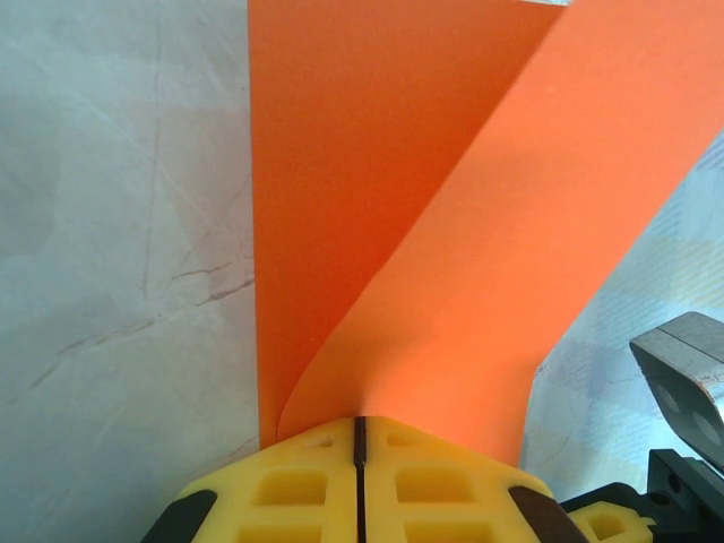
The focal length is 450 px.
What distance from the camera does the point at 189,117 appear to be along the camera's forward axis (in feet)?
0.20

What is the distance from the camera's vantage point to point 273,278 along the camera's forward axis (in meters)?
0.07

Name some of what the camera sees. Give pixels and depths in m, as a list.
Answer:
- sheet (453, 226): 0.091 m

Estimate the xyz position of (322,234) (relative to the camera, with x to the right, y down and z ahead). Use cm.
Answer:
(-0.6, -0.7, 7.6)

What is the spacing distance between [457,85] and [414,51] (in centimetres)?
1.1

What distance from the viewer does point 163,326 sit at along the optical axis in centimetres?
6.4

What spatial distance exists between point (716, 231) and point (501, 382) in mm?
342

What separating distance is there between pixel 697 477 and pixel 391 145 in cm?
17.2

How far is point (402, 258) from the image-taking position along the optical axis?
0.09 metres

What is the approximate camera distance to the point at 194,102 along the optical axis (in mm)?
62

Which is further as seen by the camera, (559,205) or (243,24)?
(559,205)

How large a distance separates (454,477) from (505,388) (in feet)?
0.23

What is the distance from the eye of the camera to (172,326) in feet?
0.21

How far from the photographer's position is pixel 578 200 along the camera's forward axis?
0.11m

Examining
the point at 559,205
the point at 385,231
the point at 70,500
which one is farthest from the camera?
the point at 559,205

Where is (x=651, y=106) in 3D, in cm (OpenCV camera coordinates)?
(7.4, -4.1, 10.9)

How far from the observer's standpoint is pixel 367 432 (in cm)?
8.0

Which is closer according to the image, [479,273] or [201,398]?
[201,398]
